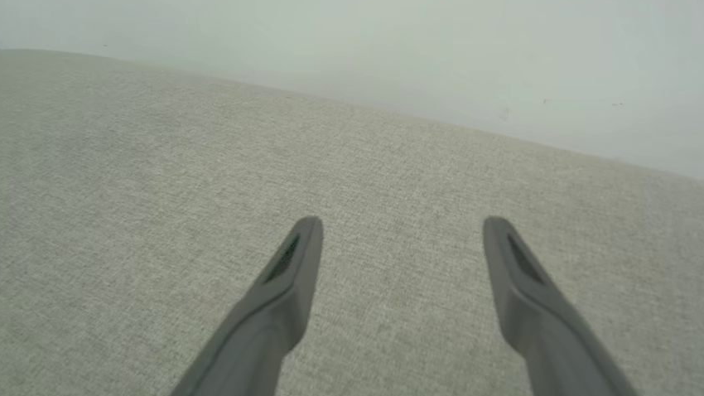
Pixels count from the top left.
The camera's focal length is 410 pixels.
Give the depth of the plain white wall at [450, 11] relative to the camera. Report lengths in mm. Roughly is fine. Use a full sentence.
The camera sees the plain white wall at [450, 11] at a depth of 416 millimeters.

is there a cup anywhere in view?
no, there's no cup in view.

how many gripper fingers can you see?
two

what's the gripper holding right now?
nothing, it's empty

